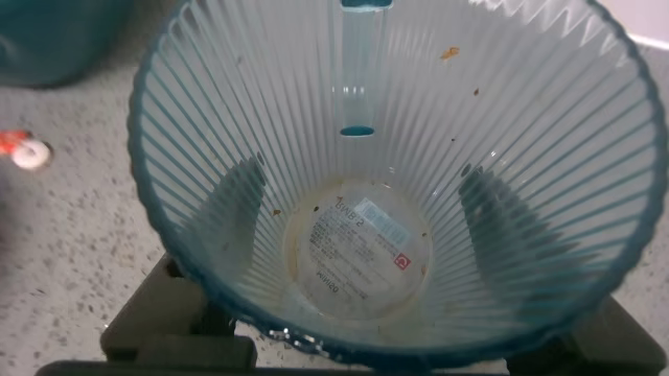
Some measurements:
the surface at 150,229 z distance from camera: 18.2cm
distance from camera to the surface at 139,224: 18.2cm
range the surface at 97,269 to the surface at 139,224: 2.9cm
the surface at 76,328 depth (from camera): 15.9cm
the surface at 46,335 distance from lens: 15.7cm
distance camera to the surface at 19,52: 16.4cm
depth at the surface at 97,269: 17.0cm
